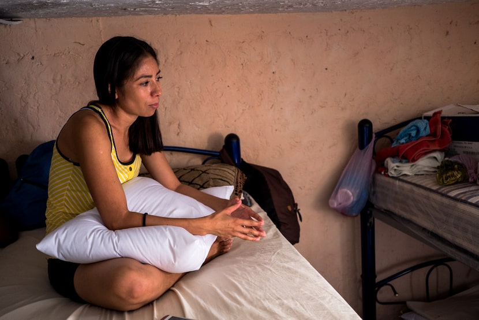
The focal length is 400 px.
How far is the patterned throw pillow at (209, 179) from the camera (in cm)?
194.9
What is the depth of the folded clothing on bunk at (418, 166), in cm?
204.9
